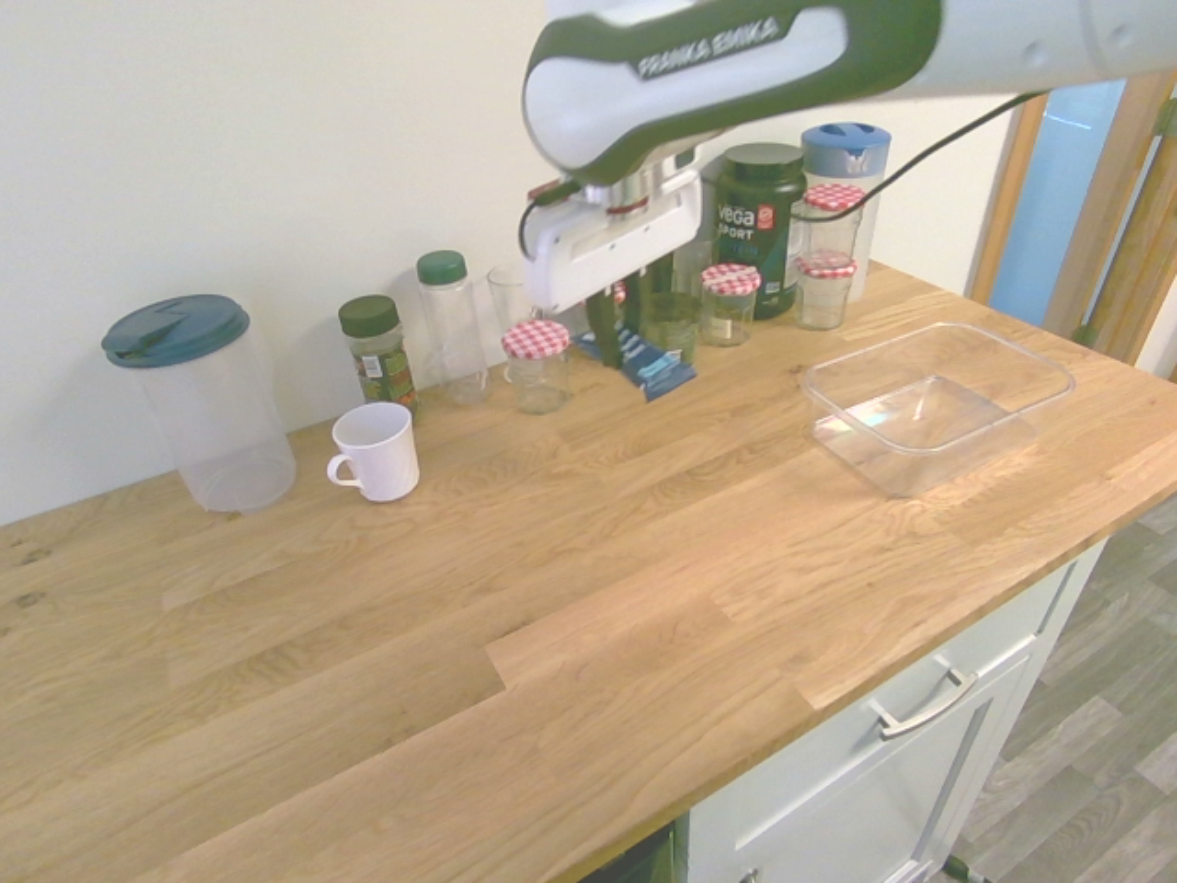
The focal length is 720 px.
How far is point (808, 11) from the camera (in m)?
0.33
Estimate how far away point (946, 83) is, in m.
0.34
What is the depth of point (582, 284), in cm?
62.2
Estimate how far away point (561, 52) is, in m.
0.42
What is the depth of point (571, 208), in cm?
59.3
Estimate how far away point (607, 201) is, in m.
0.59
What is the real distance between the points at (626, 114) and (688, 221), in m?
0.28
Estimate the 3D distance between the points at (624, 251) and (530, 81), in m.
0.21
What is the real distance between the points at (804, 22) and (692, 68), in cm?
6.3
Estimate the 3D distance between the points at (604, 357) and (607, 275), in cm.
10.4
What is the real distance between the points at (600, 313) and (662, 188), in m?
0.12
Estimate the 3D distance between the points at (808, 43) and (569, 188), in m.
0.28
